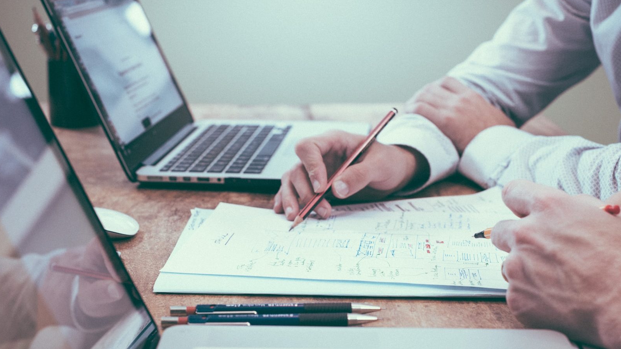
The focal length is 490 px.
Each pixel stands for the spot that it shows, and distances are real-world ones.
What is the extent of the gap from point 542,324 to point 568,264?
6 cm

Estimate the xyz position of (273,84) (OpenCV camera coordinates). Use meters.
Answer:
(-0.16, -0.38, 2.10)

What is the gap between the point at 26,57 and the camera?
2.04 m

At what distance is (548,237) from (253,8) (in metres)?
1.76

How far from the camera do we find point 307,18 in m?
1.98

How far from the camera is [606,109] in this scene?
6.75 feet

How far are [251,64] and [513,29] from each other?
126 cm

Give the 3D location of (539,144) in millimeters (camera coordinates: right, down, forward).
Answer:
(342, -45, 740)

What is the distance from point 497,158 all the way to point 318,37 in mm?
1399

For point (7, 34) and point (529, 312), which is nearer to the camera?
point (529, 312)

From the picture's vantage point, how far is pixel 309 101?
2.14 metres

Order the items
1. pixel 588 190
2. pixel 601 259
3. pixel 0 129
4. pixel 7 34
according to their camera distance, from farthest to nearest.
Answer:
pixel 7 34 → pixel 588 190 → pixel 601 259 → pixel 0 129

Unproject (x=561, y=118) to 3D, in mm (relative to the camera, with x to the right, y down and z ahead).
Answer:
(1064, -237, 2104)

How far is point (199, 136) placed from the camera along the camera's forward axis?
926 millimetres

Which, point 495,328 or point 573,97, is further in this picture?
point 573,97

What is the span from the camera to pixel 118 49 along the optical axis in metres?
0.84

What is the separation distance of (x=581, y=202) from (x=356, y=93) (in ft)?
5.59

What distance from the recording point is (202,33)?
2014mm

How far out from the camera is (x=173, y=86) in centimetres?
100

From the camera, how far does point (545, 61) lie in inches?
39.0

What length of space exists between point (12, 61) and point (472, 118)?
2.41ft

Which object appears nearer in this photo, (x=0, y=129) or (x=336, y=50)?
(x=0, y=129)

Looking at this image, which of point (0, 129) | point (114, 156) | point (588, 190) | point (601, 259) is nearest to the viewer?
point (0, 129)
